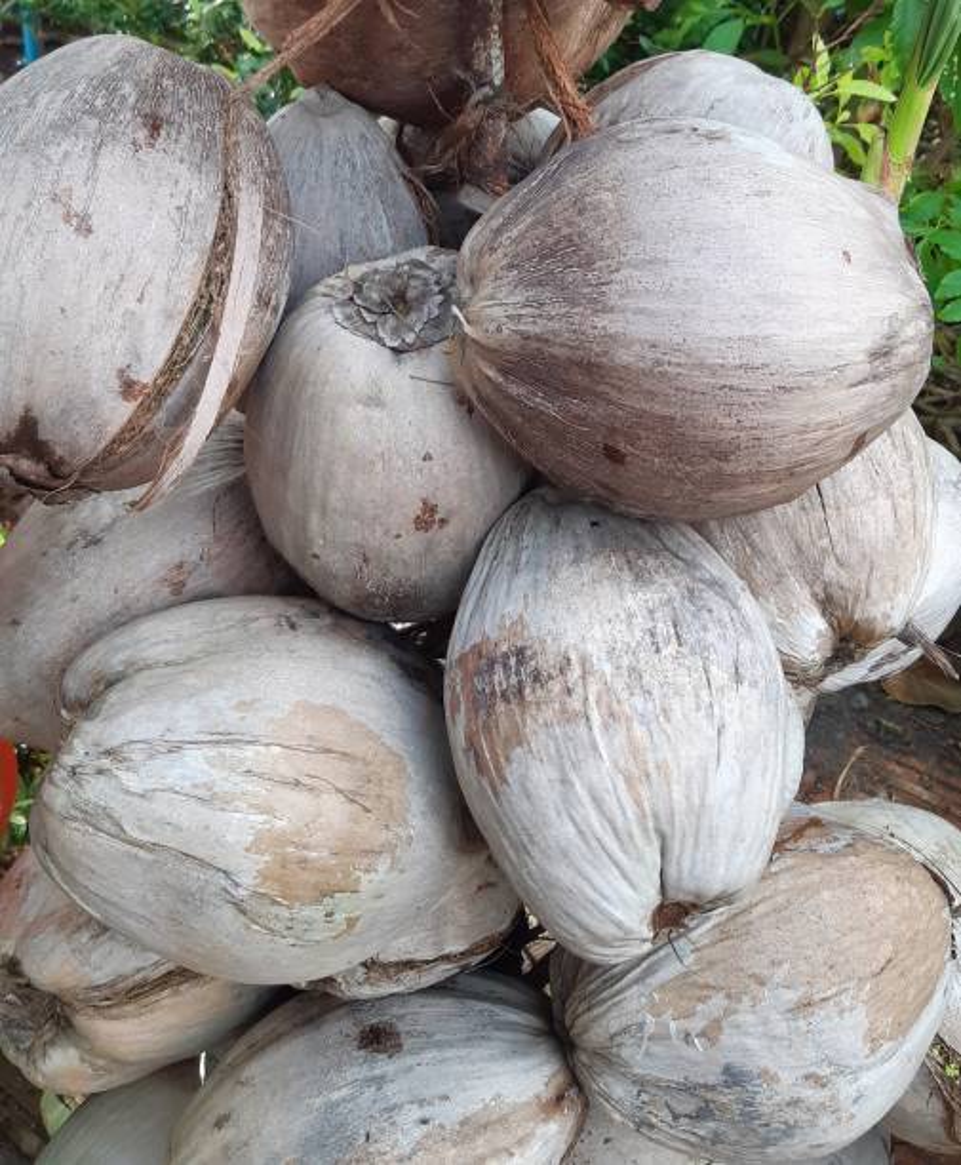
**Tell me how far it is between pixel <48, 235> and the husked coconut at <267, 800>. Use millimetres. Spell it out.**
two hundred sixty-five millimetres

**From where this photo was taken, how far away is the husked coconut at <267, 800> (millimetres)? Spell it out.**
eight hundred twenty millimetres

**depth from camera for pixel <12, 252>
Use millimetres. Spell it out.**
seven hundred seventy-seven millimetres

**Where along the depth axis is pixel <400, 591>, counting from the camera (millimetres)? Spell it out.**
eight hundred seventy-one millimetres

